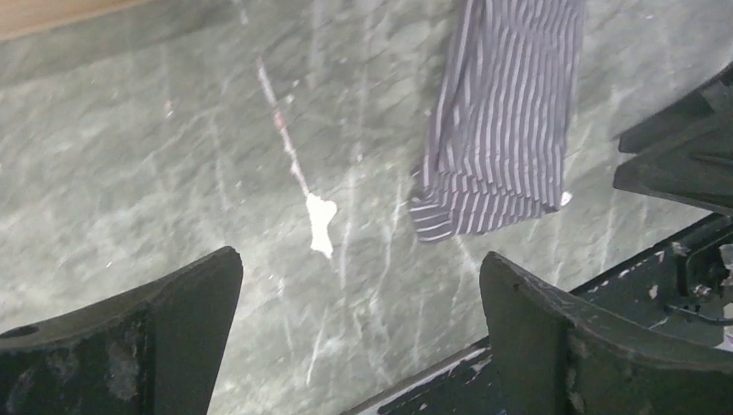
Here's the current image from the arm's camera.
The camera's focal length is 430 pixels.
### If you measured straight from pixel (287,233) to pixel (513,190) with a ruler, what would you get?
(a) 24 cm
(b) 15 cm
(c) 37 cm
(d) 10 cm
(b) 15 cm

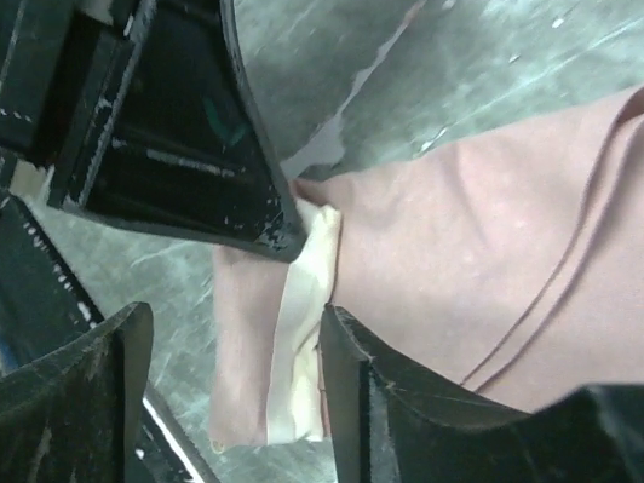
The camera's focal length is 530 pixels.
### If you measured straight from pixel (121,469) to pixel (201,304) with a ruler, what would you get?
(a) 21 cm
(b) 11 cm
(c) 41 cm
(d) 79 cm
(b) 11 cm

